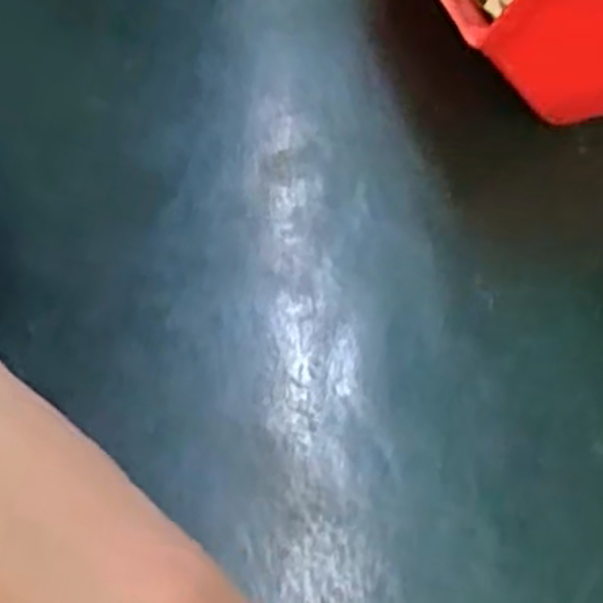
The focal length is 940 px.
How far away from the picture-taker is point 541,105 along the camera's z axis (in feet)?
0.871

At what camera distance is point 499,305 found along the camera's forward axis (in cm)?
24.0

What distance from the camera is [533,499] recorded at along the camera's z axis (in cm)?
21.3

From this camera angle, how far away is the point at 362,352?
232 millimetres

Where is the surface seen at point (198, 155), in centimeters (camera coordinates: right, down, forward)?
(-2.9, -4.2, 27.1)

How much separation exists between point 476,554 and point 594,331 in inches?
2.68

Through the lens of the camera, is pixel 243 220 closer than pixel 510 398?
No

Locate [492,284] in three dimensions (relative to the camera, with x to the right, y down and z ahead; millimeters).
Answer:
(50, -4, 245)

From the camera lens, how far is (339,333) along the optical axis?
0.235m

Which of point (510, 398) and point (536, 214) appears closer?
point (510, 398)

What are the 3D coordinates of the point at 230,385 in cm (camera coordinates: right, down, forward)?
(-1.7, 2.0, 22.6)

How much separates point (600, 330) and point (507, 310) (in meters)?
0.024

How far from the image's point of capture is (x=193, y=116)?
28.0 cm

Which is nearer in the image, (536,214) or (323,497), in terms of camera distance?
(323,497)

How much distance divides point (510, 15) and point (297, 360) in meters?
0.097

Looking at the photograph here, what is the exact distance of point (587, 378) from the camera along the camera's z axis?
0.230 m

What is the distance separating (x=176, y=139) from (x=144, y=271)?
0.049 m

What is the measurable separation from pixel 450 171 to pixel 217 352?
90mm

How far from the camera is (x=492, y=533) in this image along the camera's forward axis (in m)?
0.208

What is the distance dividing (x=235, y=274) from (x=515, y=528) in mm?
94

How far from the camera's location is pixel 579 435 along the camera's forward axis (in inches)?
8.71
